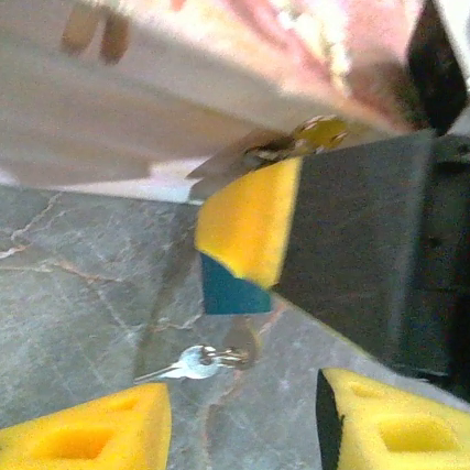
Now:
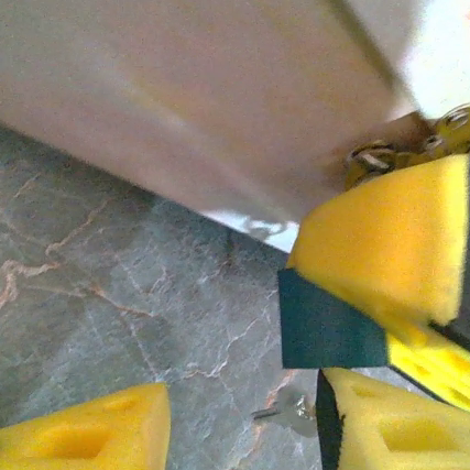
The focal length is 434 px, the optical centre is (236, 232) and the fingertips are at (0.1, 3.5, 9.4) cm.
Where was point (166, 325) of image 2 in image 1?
[134, 288]
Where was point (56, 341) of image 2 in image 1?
[30, 310]
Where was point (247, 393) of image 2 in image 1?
[223, 340]
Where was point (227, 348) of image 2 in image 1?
[199, 303]
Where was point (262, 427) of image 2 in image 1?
[243, 370]
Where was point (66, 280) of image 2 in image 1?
[33, 259]
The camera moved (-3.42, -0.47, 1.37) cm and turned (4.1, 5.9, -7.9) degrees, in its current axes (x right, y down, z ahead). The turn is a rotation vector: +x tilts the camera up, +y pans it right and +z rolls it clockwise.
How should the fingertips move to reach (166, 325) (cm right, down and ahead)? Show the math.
In image 1: (134, 288)
Lens distortion: small
Corrected for the turn = (134, 288) rotated by (-4.1, -5.9, 7.9) degrees = (75, 304)
Disparity in x = 75 - 166 = -91 px
Pixels from centre = 75 - 236 = -161 px
Depth = (focal length · move right - pixels from centre · move ahead) / disparity = (434 · (-3.42) - (-161) · 1.37) / (-91) = (-1484.28 - (-220.57)) / (-91) = -1263.71 / (-91) = 13.9 cm
Right of the camera = (x - centre x) · depth / focal length = (166 - 236) · 13.9 / 434 = -2.2 cm
Down from the camera = (y - centre y) · depth / focal length = (325 - 232) · 13.9 / 434 = 3.0 cm
Offset = (right, down, depth) - fingertips = (-2.2, 3.0, 13.9) - (0.1, 3.5, 9.4) = (-2.3, -0.5, 4.5) cm
If I closed now, would that point be between the fingertips? no
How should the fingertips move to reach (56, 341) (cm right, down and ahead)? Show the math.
In image 1: (30, 310)
Lens distortion: small
Corrected for the turn = (30, 310) rotated by (-4.1, -5.9, 7.9) degrees = (-43, 313)
Disparity in x = -43 - 56 = -99 px
Pixels from centre = -43 - 236 = -279 px
Depth = (focal length · move right - pixels from centre · move ahead) / disparity = (434 · (-3.42) - (-279) · 1.37) / (-99) = (-1484.28 - (-382.23)) / (-99) = -1102.05 / (-99) = 11.1 cm
Right of the camera = (x - centre x) · depth / focal length = (56 - 236) · 11.1 / 434 = -4.6 cm
Down from the camera = (y - centre y) · depth / focal length = (341 - 232) · 11.1 / 434 = 2.8 cm
Offset = (right, down, depth) - fingertips = (-4.6, 2.8, 11.1) - (0.1, 3.5, 9.4) = (-4.7, -0.7, 1.7) cm
If I closed now, would that point be between the fingertips? no
